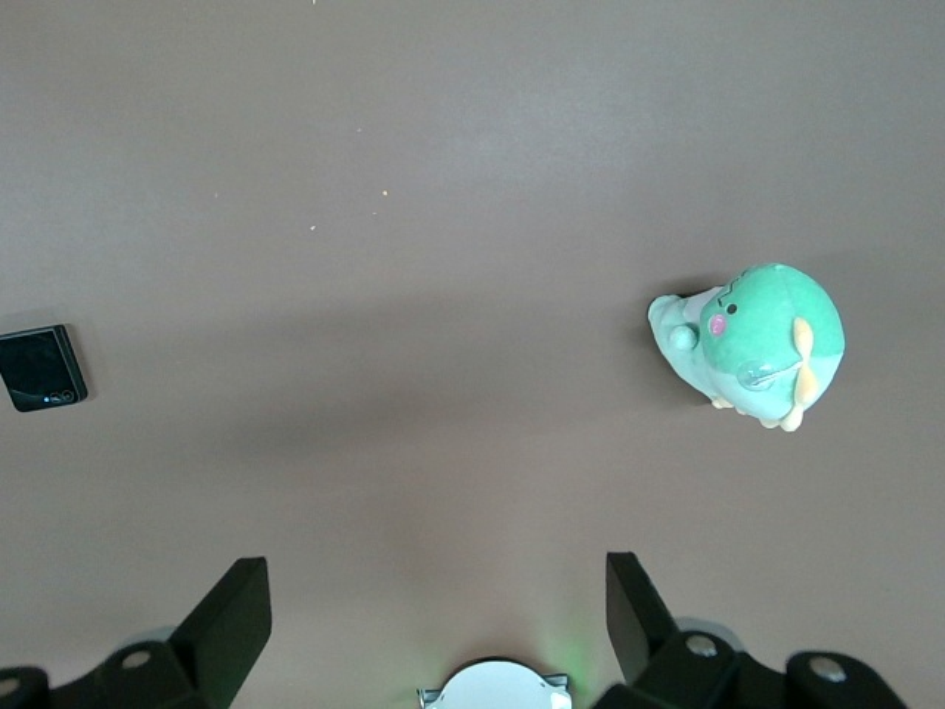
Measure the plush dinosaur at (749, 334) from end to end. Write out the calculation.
True size ≈ 12.3 cm
Opposite edges: (732, 281), (779, 426)
Size in the image = √((779 − 732)² + (426 − 281)²) = 152 px
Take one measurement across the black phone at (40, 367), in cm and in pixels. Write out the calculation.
True size ≈ 8.2 cm
Opposite edges: (33, 330), (48, 407)
Size in the image = √((48 − 33)² + (407 − 330)²) = 78 px
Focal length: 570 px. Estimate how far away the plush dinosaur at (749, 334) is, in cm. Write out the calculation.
Distance = focal length × true size / size in the image = 570 × 12.3 / 152 = 46.1 cm
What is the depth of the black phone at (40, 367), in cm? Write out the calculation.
Distance = focal length × true size / size in the image = 570 × 8.2 / 78 = 59.9 cm
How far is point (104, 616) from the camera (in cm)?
68.3
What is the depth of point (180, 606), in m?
0.68
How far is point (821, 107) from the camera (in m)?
0.54
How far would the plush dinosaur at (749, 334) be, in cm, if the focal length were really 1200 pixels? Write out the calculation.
Distance = focal length × true size / size in the image = 1200 × 12.3 / 152 = 97.1 cm
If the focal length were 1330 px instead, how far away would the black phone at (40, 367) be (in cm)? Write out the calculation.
Distance = focal length × true size / size in the image = 1330 × 8.2 / 78 = 139.8 cm
